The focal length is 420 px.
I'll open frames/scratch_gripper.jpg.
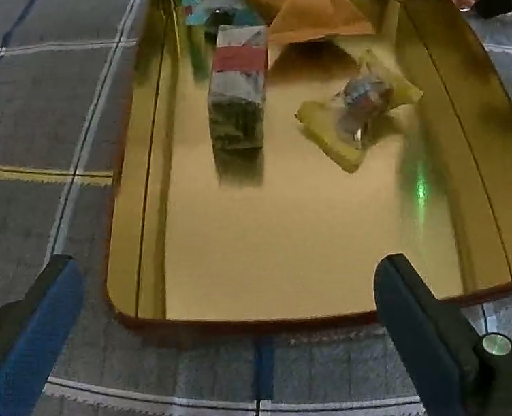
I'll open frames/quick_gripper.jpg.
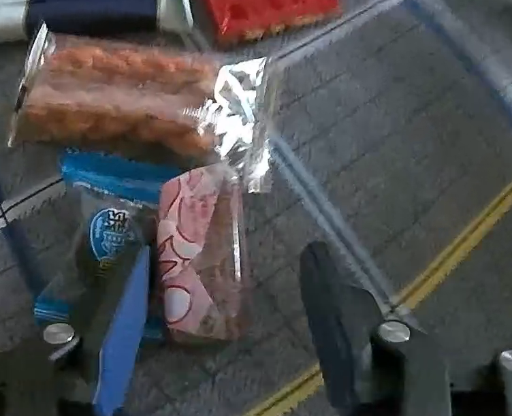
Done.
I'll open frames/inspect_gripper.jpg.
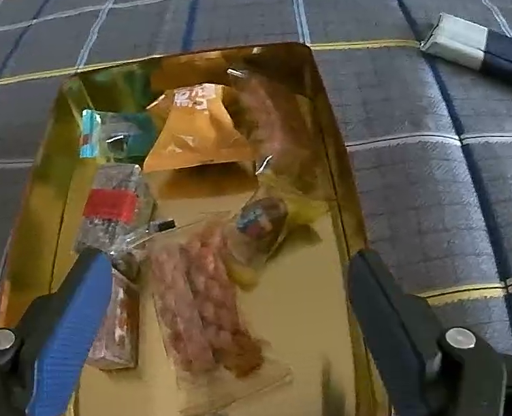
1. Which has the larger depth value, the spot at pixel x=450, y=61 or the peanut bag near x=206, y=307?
spot at pixel x=450, y=61
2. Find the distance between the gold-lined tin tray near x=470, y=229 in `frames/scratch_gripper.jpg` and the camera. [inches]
7.6
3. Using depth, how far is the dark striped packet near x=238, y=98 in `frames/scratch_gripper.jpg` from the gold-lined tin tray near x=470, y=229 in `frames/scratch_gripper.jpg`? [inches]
5.2
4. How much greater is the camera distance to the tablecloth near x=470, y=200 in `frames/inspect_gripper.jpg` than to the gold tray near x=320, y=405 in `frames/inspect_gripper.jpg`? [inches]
1.9
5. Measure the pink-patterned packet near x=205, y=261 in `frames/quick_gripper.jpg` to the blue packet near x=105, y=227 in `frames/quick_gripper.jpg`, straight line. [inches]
1.3
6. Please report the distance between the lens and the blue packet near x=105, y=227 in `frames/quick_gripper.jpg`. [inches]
4.9
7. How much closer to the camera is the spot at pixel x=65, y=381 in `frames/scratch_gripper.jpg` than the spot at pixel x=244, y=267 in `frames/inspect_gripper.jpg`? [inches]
2.5
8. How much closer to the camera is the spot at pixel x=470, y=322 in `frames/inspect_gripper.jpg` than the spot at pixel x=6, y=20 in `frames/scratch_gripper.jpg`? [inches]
3.3
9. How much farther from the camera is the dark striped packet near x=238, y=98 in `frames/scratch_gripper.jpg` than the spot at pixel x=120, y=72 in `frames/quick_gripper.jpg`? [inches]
1.8
